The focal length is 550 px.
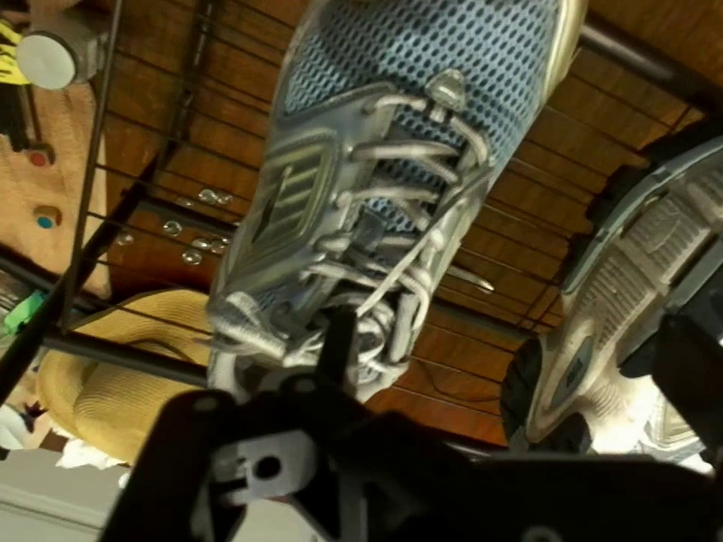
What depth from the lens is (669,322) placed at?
14.6cm

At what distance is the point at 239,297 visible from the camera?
195 millimetres

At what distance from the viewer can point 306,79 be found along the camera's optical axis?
0.21 meters

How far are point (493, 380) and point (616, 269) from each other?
0.56 meters

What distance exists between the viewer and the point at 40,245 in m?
0.69

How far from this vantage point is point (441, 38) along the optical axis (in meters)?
0.19

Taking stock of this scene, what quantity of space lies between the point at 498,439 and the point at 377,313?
781 mm

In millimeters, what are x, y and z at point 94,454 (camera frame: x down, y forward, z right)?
(276, 859, -399)

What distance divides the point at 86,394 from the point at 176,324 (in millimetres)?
134

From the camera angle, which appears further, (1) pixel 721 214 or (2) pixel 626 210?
(2) pixel 626 210

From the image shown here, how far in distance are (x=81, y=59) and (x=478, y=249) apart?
45.0cm

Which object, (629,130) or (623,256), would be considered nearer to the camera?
(623,256)

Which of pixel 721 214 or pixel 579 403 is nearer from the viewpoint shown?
pixel 721 214

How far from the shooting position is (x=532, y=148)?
1.902 ft

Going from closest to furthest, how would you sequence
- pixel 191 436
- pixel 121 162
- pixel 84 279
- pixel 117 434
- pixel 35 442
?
pixel 191 436, pixel 84 279, pixel 121 162, pixel 117 434, pixel 35 442

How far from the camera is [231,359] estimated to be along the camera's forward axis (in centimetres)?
25.1

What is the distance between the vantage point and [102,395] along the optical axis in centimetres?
69.7

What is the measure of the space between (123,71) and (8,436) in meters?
0.48

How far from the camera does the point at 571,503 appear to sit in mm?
82

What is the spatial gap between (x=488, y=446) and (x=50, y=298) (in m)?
0.33

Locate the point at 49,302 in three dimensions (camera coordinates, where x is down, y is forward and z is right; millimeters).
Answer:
(20, 367, -198)

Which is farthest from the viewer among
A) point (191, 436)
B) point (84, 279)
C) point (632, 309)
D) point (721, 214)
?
point (84, 279)

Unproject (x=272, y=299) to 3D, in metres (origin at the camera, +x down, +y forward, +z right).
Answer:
(0.011, 0.214, -0.034)
